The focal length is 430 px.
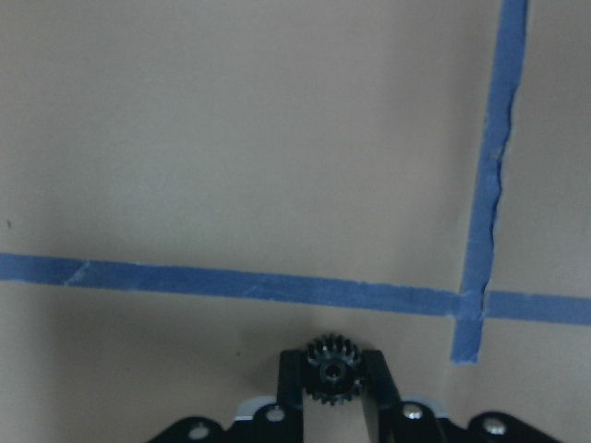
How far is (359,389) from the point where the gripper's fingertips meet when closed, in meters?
0.022

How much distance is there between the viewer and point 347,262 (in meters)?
0.150

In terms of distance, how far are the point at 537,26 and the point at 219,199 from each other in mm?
120

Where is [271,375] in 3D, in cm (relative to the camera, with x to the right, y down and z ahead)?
(-1.0, 5.5, 15.6)

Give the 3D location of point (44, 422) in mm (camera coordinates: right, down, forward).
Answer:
(-94, 74, 159)

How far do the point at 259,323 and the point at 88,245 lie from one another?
0.066 m

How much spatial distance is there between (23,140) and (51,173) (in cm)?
1.4

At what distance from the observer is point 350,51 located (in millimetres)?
141

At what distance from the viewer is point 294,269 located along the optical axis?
151mm

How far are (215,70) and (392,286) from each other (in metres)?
0.095

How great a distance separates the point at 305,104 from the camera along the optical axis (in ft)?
0.469

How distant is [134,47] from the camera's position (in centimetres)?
14.1

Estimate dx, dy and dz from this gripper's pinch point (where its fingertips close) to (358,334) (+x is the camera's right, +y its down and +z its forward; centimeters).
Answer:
(0.9, -1.7, -0.7)

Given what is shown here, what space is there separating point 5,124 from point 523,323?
0.633 ft

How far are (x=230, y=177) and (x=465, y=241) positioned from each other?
0.084 m

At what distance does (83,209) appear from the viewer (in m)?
0.148

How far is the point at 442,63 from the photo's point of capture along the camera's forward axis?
14.1cm

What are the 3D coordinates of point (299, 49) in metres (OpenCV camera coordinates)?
(0.001, -0.057, 0.141)

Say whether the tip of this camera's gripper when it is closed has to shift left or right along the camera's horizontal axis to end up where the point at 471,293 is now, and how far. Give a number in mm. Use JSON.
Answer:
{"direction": "right", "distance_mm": 49}

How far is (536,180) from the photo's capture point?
146mm

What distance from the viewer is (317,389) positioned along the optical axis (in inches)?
5.03
